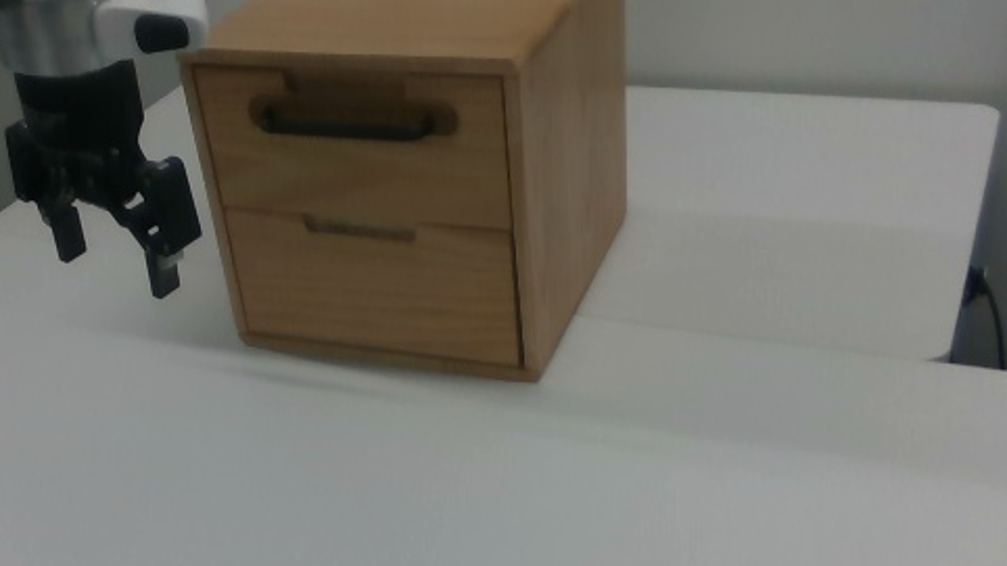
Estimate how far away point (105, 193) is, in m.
0.828
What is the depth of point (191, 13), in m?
0.768
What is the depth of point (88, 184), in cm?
83.0
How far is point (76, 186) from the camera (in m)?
0.854
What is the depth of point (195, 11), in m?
0.772
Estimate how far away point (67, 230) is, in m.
0.906
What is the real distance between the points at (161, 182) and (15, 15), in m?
0.133
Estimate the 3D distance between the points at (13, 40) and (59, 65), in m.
0.030
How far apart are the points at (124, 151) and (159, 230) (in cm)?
5.5
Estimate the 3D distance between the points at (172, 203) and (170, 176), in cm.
1.8
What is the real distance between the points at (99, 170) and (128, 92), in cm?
5.8
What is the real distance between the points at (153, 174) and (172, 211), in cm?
2.9
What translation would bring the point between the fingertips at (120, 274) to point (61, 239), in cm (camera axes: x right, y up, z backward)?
-4.2, 2.6, -0.4
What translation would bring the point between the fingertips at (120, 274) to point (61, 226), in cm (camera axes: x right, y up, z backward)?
-4.2, 3.4, 0.0
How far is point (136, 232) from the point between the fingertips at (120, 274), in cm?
6.8
